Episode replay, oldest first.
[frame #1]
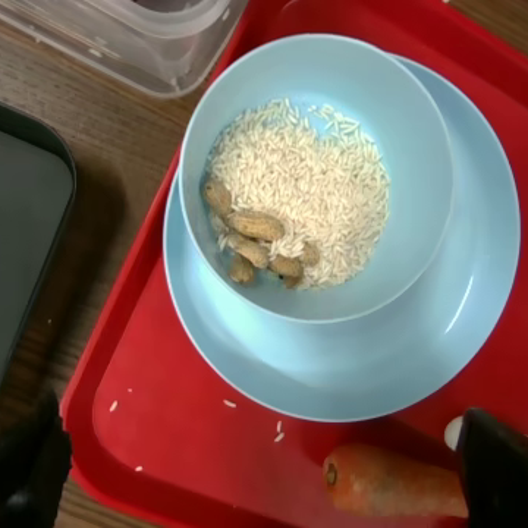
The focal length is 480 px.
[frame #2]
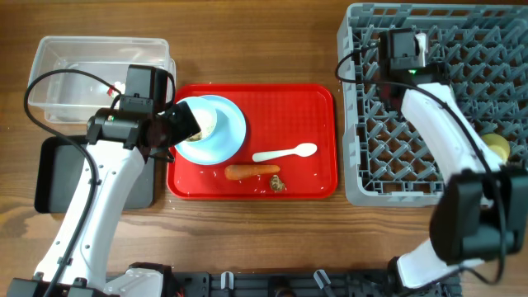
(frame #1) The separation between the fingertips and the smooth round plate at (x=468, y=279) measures 20.6 cm.
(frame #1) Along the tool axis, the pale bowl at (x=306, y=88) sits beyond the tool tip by 17.8 cm.
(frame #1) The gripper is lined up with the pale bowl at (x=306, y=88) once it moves 2.2 cm right and 4.7 cm up.
